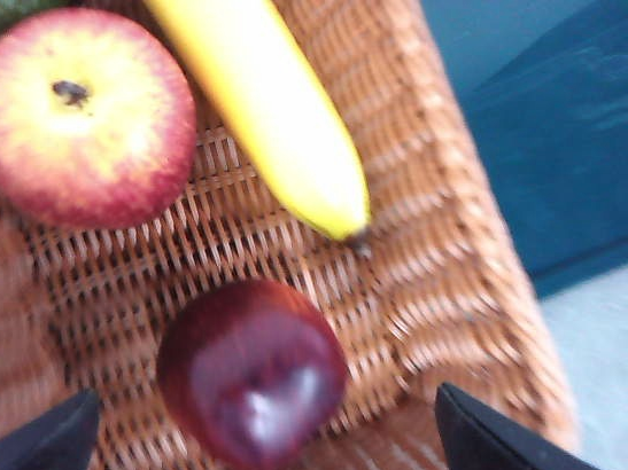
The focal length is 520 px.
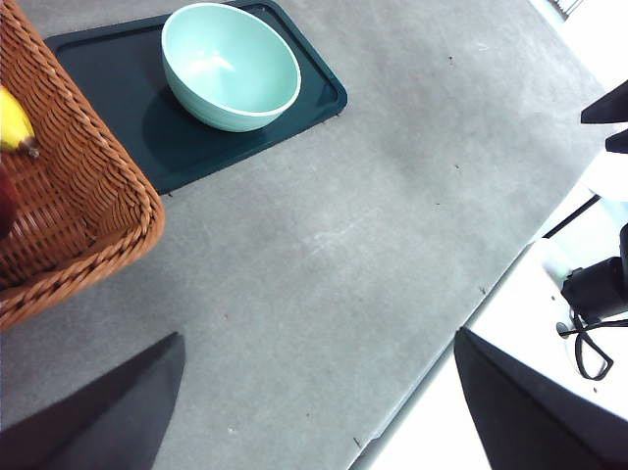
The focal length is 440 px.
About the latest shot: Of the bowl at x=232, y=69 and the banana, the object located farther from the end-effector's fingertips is the bowl.
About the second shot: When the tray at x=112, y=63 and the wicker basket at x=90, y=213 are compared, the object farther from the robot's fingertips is the tray.
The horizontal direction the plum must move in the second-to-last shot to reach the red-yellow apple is left.
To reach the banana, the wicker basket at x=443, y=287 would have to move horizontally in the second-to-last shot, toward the left.
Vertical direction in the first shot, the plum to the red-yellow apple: up.
